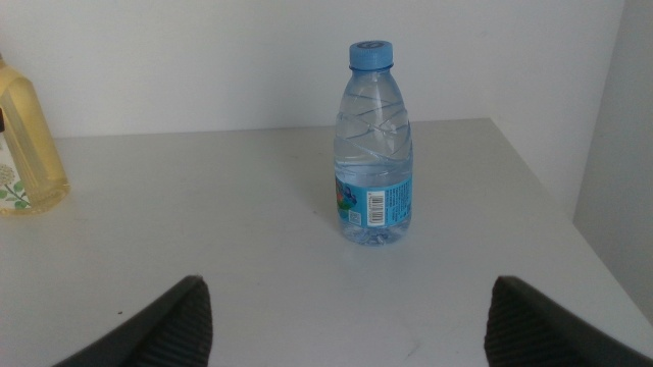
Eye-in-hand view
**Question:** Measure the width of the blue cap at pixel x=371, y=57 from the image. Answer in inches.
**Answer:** 1.2 in

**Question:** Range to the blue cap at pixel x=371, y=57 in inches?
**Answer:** 12.7 in

